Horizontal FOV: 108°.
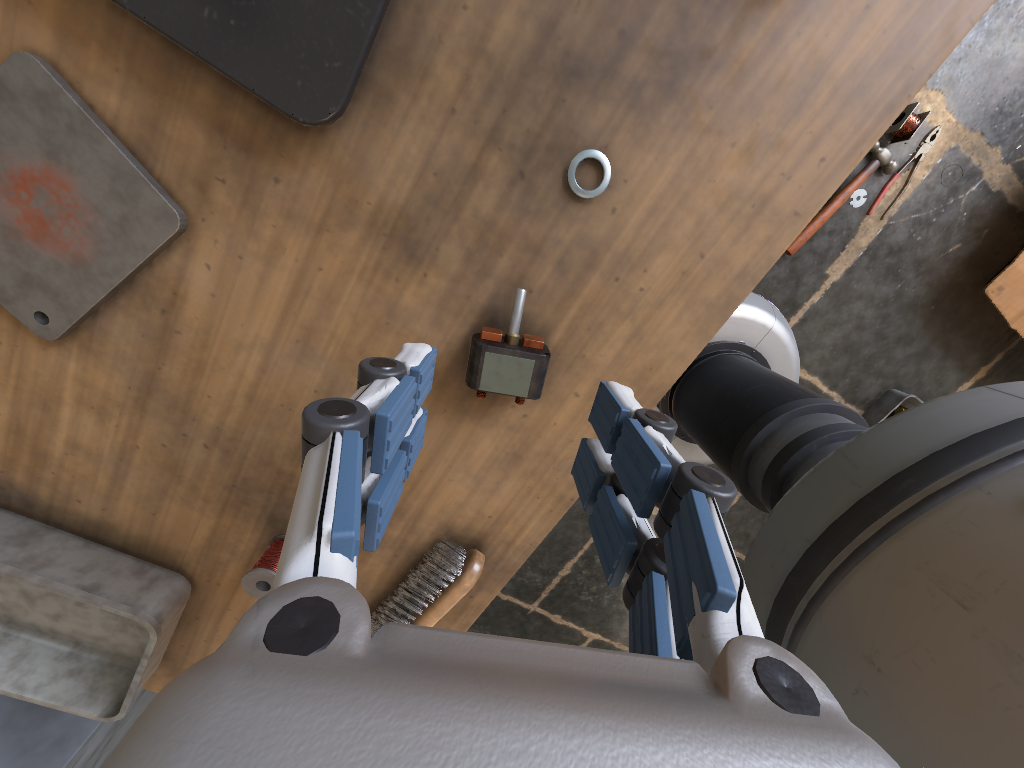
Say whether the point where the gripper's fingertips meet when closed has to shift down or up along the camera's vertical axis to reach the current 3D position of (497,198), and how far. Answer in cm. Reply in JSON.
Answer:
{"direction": "up", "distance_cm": 11.9}

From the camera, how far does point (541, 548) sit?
51.65 inches

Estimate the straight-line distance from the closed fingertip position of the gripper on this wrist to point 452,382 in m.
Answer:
0.102

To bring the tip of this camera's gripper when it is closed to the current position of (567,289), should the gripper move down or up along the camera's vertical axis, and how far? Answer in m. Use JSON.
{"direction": "up", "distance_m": 0.075}

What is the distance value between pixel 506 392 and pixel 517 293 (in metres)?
0.056

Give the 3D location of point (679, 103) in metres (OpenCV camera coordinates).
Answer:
(0.084, -0.140, 0.188)

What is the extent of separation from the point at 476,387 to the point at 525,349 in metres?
0.035

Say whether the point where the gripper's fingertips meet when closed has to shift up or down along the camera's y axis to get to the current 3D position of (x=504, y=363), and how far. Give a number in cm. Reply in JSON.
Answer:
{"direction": "up", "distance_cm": 3.1}

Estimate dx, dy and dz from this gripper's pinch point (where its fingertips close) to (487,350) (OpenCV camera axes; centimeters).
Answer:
(-1.2, -3.8, 5.9)

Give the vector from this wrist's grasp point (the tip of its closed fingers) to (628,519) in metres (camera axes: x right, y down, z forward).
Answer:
(0.039, 0.025, -0.024)

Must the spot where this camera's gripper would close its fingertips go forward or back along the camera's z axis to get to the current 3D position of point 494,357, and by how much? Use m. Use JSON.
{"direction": "forward", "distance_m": 0.060}

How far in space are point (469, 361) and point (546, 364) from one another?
0.143ft

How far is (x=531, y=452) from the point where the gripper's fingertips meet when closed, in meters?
0.118

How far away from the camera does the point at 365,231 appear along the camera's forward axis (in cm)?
20.7

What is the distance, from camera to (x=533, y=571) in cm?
135.1

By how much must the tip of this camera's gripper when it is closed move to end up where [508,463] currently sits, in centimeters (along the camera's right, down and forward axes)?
(-0.1, 3.6, 11.6)

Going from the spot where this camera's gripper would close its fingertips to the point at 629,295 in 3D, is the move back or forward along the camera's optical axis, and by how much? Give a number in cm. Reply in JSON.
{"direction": "forward", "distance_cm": 7.5}

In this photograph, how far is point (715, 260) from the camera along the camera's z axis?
216 millimetres

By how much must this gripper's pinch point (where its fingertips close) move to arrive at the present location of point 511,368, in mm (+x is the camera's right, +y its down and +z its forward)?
(1, -28, 62)

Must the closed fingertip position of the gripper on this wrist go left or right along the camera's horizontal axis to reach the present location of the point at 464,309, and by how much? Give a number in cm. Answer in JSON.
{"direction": "left", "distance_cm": 2.7}
